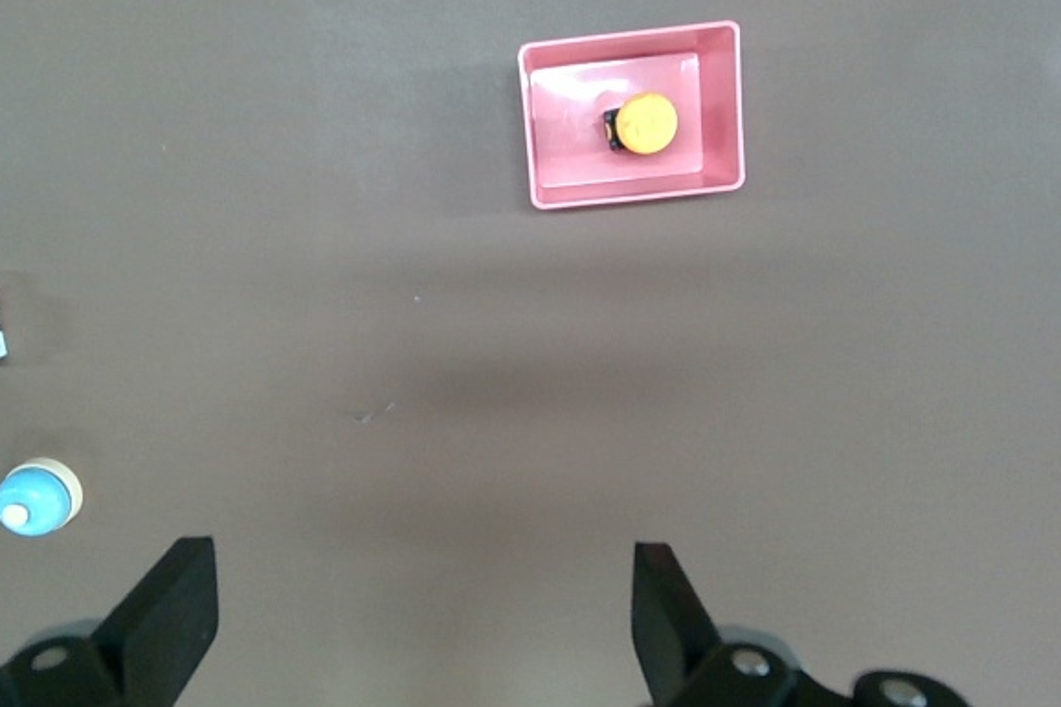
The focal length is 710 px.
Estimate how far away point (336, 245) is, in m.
0.565
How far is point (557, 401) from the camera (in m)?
0.586
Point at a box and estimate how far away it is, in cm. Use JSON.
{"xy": [724, 98], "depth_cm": 49.0}
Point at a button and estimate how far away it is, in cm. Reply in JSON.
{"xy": [647, 125], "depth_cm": 45.7}
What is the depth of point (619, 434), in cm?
59.0
